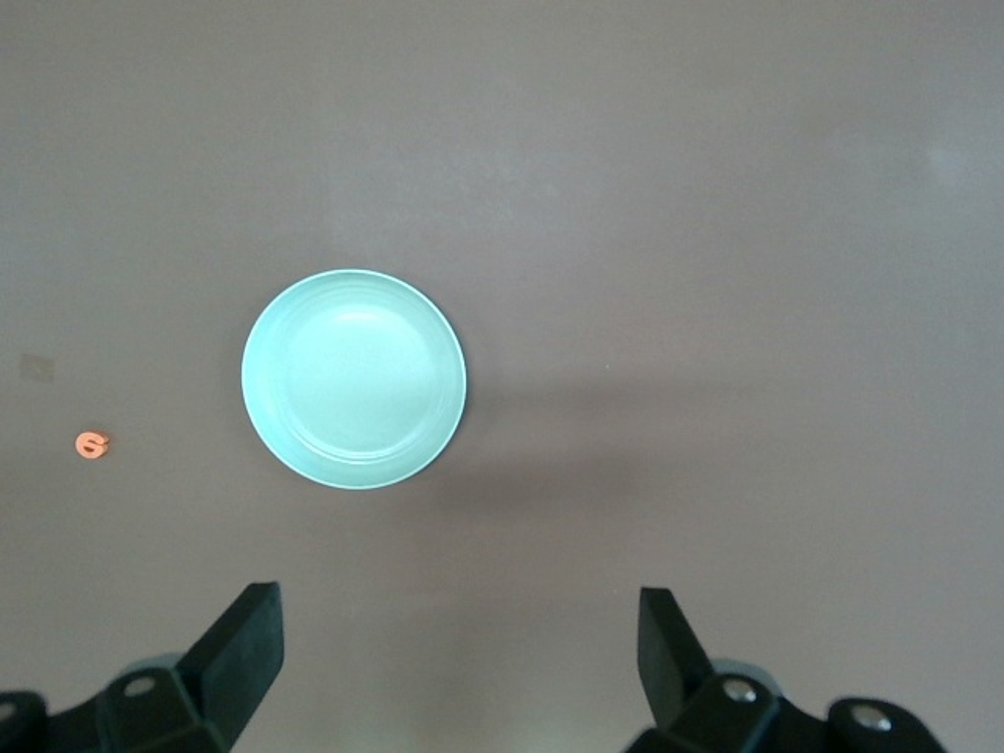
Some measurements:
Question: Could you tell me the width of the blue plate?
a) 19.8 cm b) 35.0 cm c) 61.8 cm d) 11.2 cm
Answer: a

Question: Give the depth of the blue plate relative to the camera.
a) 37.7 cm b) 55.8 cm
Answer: b

